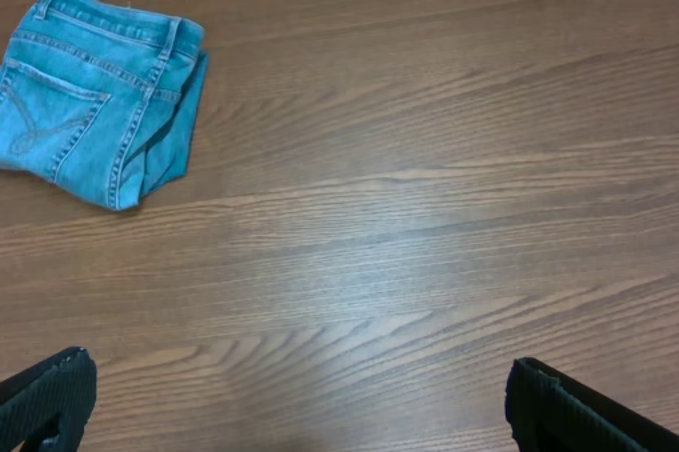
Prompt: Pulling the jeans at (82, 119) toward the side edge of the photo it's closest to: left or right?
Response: left

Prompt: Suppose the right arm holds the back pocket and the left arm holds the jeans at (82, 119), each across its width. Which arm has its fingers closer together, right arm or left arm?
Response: right arm

